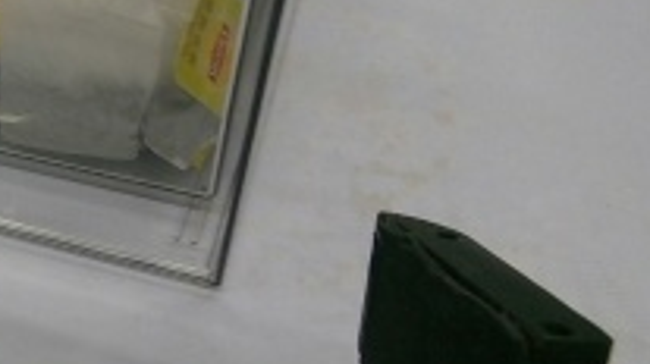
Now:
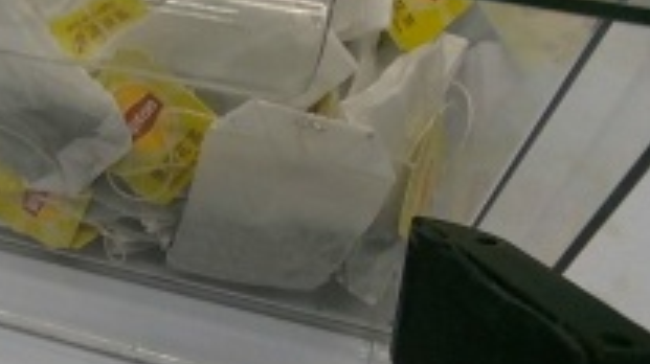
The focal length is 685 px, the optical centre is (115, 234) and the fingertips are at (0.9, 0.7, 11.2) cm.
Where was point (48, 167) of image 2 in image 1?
out of view
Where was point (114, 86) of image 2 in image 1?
out of view
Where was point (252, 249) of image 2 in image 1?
[62, 111]
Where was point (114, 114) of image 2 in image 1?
out of view
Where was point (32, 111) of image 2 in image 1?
out of view
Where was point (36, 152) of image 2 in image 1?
out of view
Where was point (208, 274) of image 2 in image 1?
[36, 145]
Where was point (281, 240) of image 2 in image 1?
[82, 99]
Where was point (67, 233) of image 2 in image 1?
out of view
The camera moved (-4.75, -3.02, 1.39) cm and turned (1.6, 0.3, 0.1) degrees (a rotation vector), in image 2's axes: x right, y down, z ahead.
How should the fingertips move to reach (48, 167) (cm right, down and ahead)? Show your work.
In image 1: out of view, so can't triangulate
Depth by eye ≈ 16.5 cm
Right of the camera = (x - centre x) · depth / focal length = (48 - 115) · 16.5 / 685 = -1.6 cm
Down from the camera = (y - centre y) · depth / focal length = (167 - 234) · 16.5 / 685 = -1.6 cm
Offset = (right, down, depth) - fingertips = (-1.6, -1.6, 16.5) - (0.9, 0.7, 11.2) = (-2.5, -2.3, 5.3) cm
Between the fingers? no
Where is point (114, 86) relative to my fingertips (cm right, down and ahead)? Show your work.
In image 1: out of view, so can't triangulate
Depth by eye ≈ 14.4 cm
Right of the camera = (x - centre x) · depth / focal length = (114 - 115) · 14.4 / 685 = 0.0 cm
Down from the camera = (y - centre y) · depth / focal length = (86 - 234) · 14.4 / 685 = -3.1 cm
Offset = (right, down, depth) - fingertips = (0.0, -3.1, 14.4) - (0.9, 0.7, 11.2) = (-0.9, -3.8, 3.2) cm
Between the fingers? no
